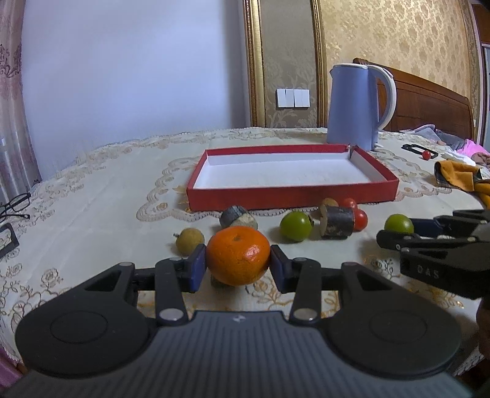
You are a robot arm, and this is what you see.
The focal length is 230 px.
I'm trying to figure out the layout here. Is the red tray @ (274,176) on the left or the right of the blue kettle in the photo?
Left.
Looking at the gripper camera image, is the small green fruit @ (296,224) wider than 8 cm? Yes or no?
No.
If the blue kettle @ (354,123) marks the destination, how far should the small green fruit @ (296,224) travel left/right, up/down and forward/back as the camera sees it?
23.6 cm right, 21.1 cm up, 28.1 cm forward.
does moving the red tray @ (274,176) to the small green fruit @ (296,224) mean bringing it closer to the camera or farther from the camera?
Closer.
